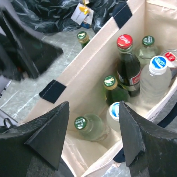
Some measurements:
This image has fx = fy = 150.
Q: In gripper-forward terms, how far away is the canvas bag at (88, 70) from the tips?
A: 125 mm along the approach axis.
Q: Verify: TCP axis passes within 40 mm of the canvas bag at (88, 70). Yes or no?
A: No
